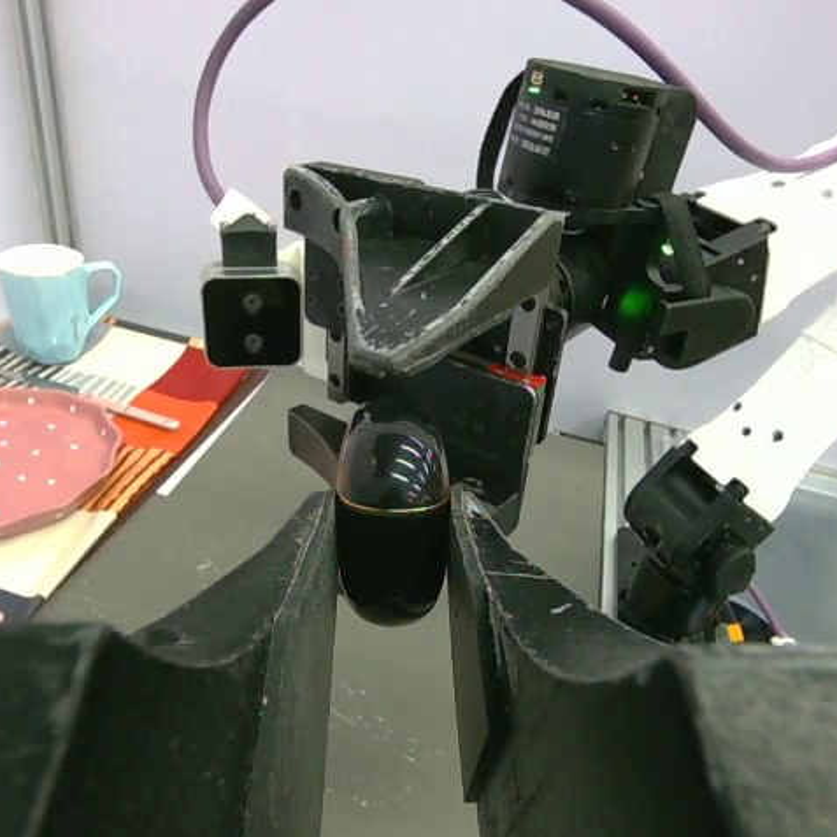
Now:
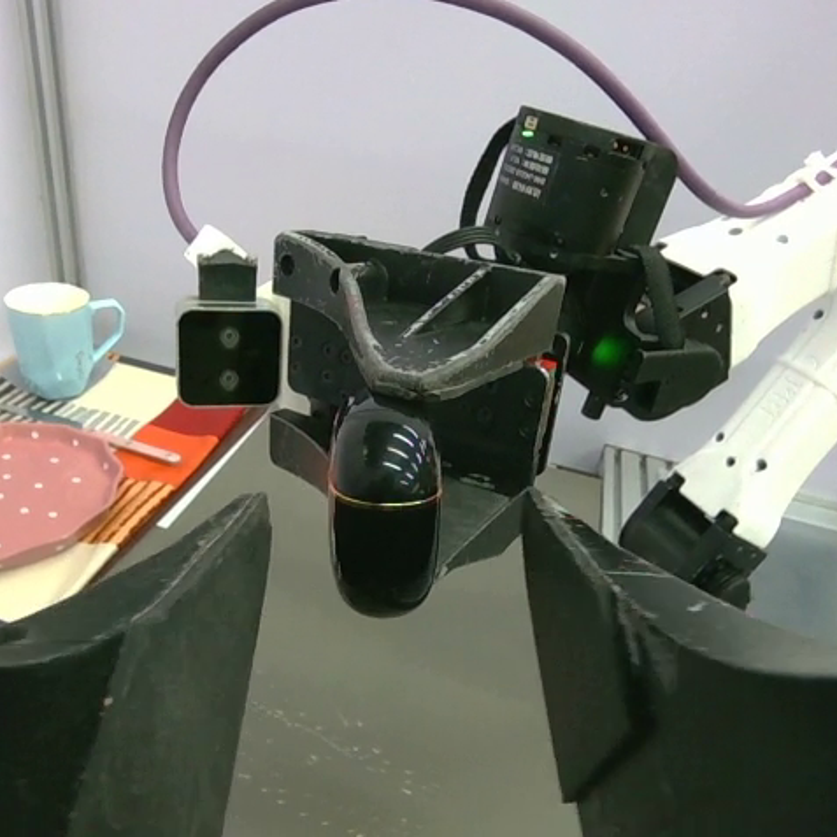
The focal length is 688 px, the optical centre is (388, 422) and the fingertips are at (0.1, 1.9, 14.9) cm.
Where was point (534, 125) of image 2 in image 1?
[540, 80]
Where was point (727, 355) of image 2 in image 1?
[759, 306]
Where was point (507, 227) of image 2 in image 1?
[519, 187]
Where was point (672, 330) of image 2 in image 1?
[698, 280]
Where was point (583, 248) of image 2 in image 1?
[597, 203]
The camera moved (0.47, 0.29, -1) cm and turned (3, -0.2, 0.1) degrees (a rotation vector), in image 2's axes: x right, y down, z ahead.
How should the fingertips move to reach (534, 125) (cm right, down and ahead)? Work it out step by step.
Match in image 1: (540, 80)
Lens distortion: small
With the camera's turn undone = (540, 80) rotated by (-3, 0.2, -0.1) degrees = (538, 123)
Disparity in x = 538 - 534 = 4 px, too small to triangulate
Estimated depth ≈ 26.4 cm
Right of the camera = (x - centre x) × depth / focal length = (534 - 388) × 26.4 / 688 = 5.6 cm
Down from the camera = (y - centre y) × depth / focal length = (125 - 422) × 26.4 / 688 = -11.4 cm
From the fingertips = (right, down, depth) - fingertips = (5.6, -11.4, 26.4) - (0.1, 1.9, 14.9) = (5.5, -13.3, 11.5) cm
Between the fingers? no
